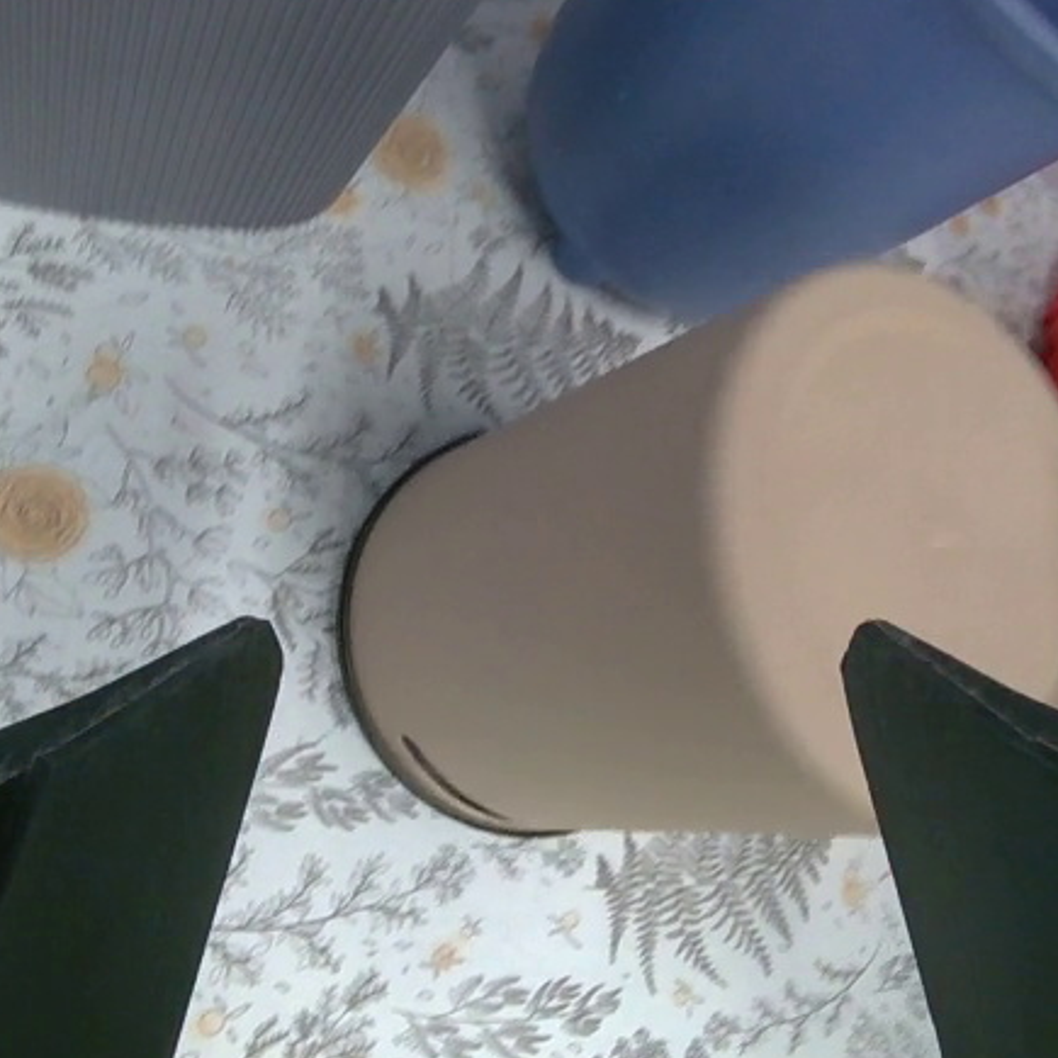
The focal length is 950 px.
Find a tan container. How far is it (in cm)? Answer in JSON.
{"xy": [601, 611], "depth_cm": 25.4}
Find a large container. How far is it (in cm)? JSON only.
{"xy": [134, 71], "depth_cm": 31.8}
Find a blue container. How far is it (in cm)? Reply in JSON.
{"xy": [767, 105], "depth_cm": 37.6}
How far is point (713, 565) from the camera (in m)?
0.217
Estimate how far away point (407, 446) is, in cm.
46.0
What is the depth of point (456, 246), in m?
0.502
